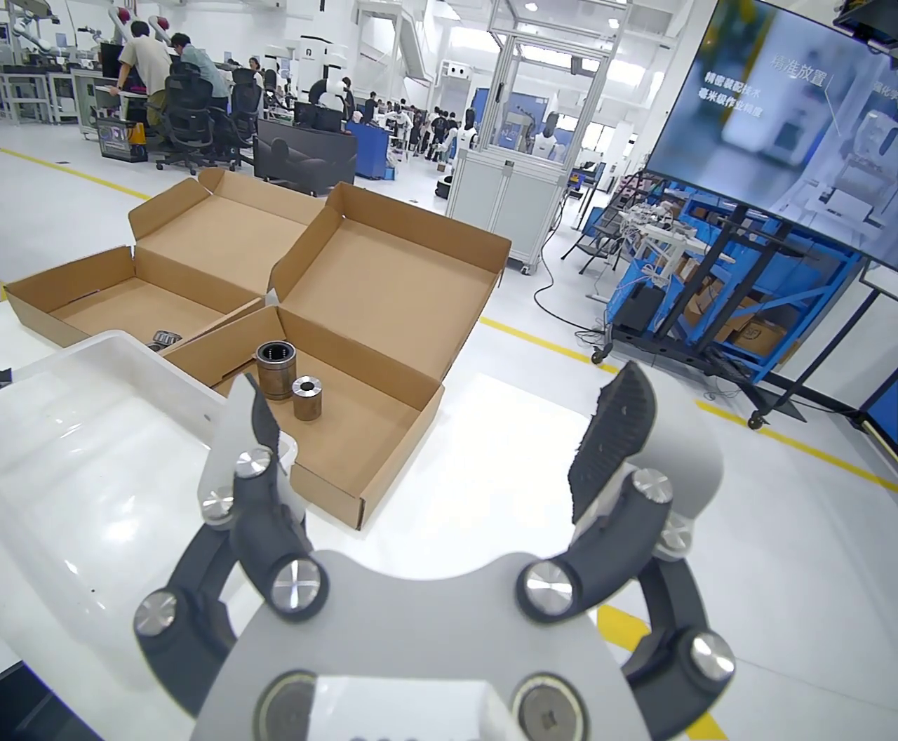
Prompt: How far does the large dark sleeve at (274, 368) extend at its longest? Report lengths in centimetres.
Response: About 8.4 centimetres, I think.

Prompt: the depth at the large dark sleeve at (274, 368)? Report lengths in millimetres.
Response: Depth: 445 millimetres.

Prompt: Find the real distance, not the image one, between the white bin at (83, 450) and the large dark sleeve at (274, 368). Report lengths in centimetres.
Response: Close to 22.8 centimetres.

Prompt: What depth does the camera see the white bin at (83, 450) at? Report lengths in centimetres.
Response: I'd say 36.2 centimetres.

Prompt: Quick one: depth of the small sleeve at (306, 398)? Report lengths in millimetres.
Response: It's about 438 millimetres away.

